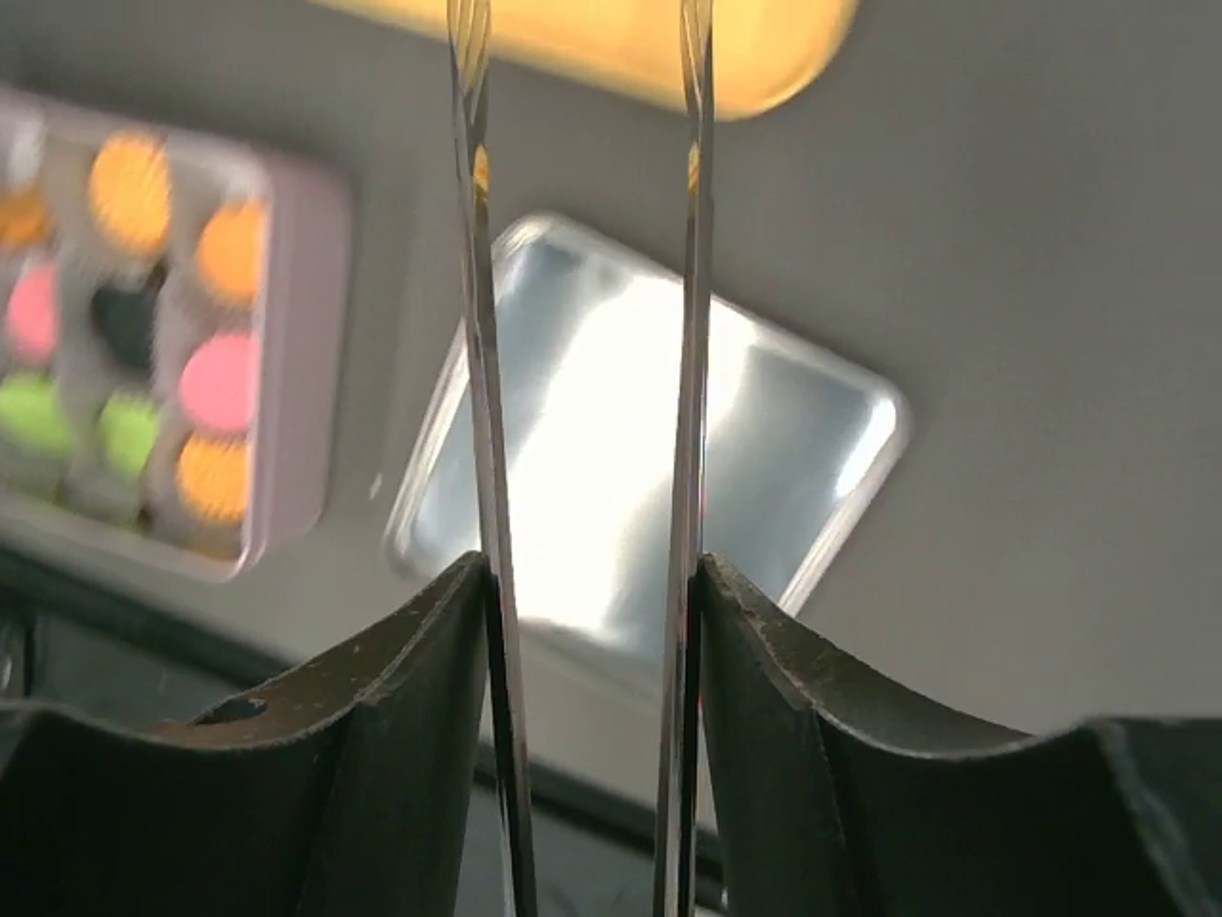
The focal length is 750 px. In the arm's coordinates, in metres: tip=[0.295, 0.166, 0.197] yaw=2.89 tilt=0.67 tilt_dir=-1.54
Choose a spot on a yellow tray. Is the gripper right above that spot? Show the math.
Yellow tray: at (617, 46)
Going straight down, the gripper lands at: (686, 417)
Offset right in the picture ≈ -0.031 m
Offset up in the picture ≈ 0.144 m
Picture right, in the arm's axes = (cos(yaw), sin(yaw)) = (cos(2.89), sin(2.89)) = (-0.969, 0.249)
Picture up, in the arm's axes = (-sin(yaw), cos(yaw)) = (-0.249, -0.969)
Move = offset right × picture right + offset up × picture up = -0.031 × (-0.969, 0.249) + 0.144 × (-0.249, -0.969) = (-0.006, -0.147) m
Target = tip + move = (0.295, 0.166) + (-0.006, -0.147) = (0.289, 0.019) m
Distance to move = √((-0.006)² + (-0.147)²) = 0.147 m
Lined up (within 0.02 m)? 0.147 ≥ 0.02, so no
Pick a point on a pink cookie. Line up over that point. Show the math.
Pink cookie: at (218, 377)
Going straight down, the gripper lands at: (686, 417)
Offset right in the picture ≈ -0.211 m
Offset up in the picture ≈ 0.013 m
Picture right, in the arm's axes = (cos(yaw), sin(yaw)) = (cos(2.89), sin(2.89)) = (-0.969, 0.249)
Picture up, in the arm's axes = (-sin(yaw), cos(yaw)) = (-0.249, -0.969)
Move = offset right × picture right + offset up × picture up = -0.211 × (-0.969, 0.249) + 0.013 × (-0.249, -0.969) = (0.201, -0.065) m
Target = tip + move = (0.295, 0.166) + (0.201, -0.065) = (0.496, 0.101) m
Distance to move = √(0.201² + (-0.065)²) = 0.211 m
Lined up to begin with (within 0.02 m)? 0.211 ≥ 0.02, so no
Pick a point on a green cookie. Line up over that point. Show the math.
Green cookie: at (35, 425)
Going straight down, the gripper lands at: (686, 417)
Offset right in the picture ≈ -0.319 m
Offset up in the picture ≈ -0.014 m
Picture right, in the arm's axes = (cos(yaw), sin(yaw)) = (cos(2.89), sin(2.89)) = (-0.969, 0.249)
Picture up, in the arm's axes = (-sin(yaw), cos(yaw)) = (-0.249, -0.969)
Move = offset right × picture right + offset up × picture up = -0.319 × (-0.969, 0.249) + (-0.014) × (-0.249, -0.969) = (0.313, -0.066) m
Target = tip + move = (0.295, 0.166) + (0.313, -0.066) = (0.608, 0.100) m
Distance to move = √(0.313² + (-0.066)²) = 0.320 m
Lined up to begin with (within 0.02 m)? 0.320 ≥ 0.02, so no
